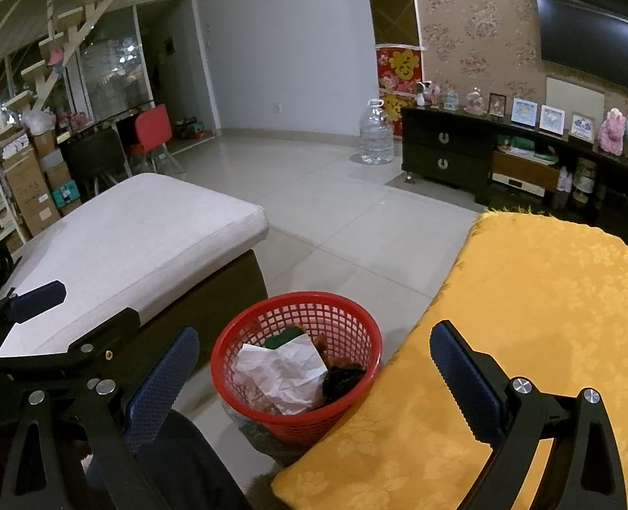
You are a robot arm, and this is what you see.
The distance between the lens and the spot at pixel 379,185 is 62.1 inches.
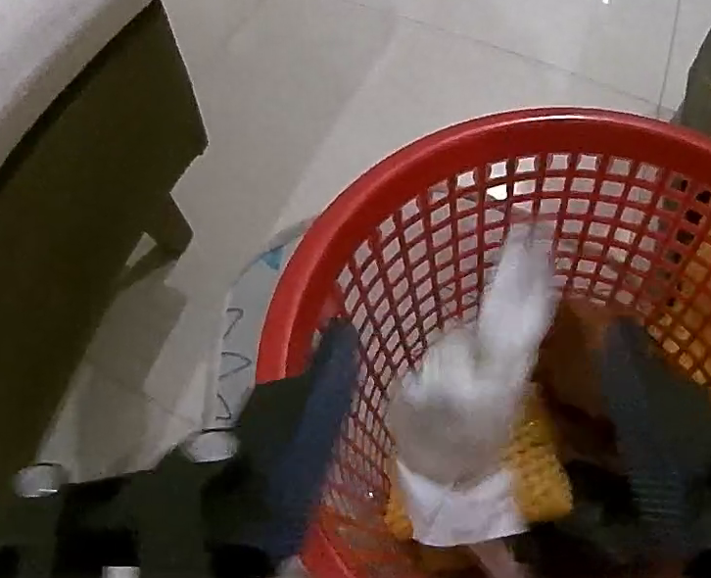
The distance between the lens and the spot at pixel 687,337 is 9.9 inches.
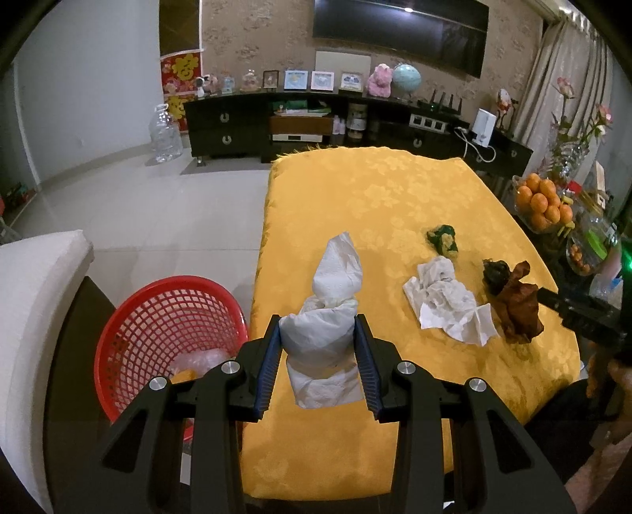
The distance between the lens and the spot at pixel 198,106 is 40.6 inches.
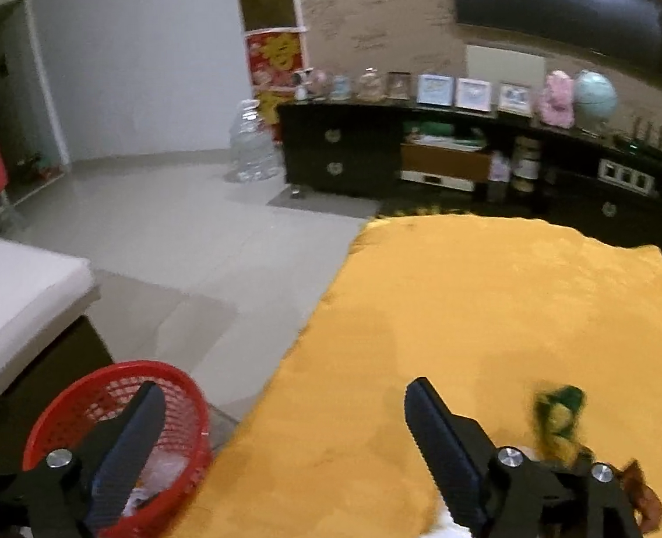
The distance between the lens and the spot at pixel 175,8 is 64.5 inches.
